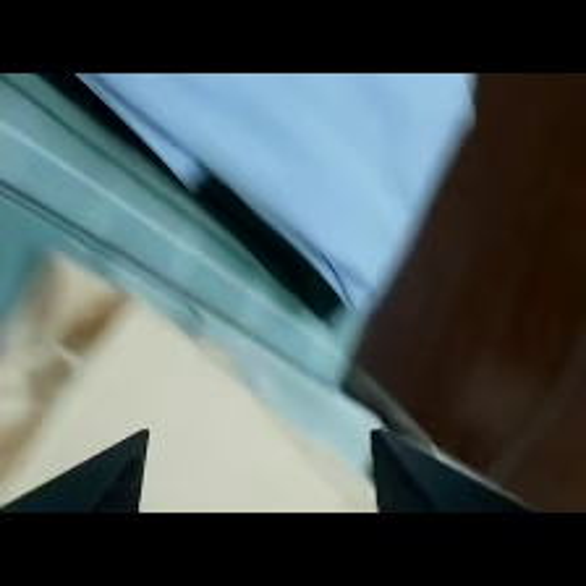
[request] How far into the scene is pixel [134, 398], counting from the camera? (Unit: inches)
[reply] 15.8
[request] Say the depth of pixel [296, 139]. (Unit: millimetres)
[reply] 416
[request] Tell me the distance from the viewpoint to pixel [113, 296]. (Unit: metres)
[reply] 0.385
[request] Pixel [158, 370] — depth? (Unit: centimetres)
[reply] 40.5
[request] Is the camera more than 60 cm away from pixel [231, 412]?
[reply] No.
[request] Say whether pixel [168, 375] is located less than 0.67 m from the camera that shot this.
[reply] Yes.
